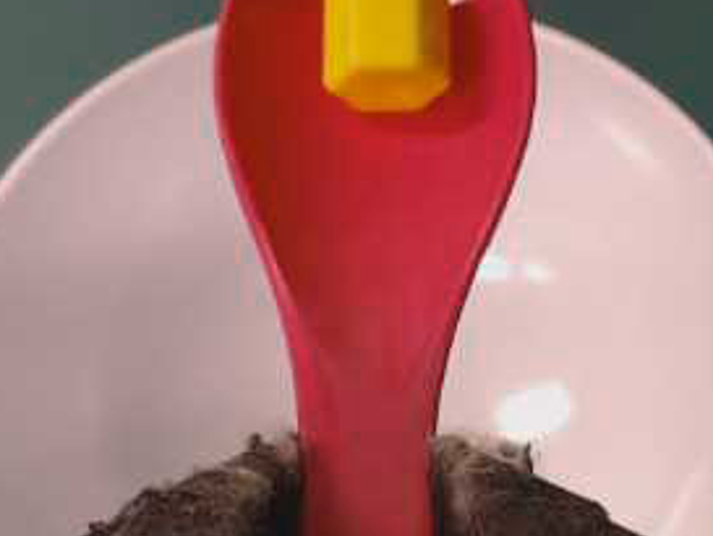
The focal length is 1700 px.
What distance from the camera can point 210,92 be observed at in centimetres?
33.8

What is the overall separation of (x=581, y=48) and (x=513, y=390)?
0.230 feet

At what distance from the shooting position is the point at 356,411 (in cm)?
16.4

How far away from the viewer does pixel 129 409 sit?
1.107 ft

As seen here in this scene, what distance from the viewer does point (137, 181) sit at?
1.111 ft

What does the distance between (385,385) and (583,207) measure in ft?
0.609

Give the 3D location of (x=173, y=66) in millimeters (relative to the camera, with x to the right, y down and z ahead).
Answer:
(-35, -39, 332)

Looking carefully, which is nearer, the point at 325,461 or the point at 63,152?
the point at 325,461

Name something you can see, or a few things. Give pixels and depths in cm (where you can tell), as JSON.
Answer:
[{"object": "spoon", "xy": [372, 286], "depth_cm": 16.9}, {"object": "block", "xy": [382, 32]}, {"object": "bowl", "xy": [92, 364], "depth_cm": 33.4}]

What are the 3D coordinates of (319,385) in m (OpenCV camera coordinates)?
(-0.004, 0.011, 0.165)

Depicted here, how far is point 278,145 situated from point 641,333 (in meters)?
0.175

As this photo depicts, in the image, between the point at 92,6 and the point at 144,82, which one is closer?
the point at 144,82

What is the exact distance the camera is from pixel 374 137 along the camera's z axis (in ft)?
0.574

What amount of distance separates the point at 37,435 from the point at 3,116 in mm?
113

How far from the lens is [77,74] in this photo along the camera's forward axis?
411 millimetres

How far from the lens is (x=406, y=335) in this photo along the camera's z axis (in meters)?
0.167

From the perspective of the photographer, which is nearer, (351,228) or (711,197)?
(351,228)

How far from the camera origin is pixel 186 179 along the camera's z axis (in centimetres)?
34.5
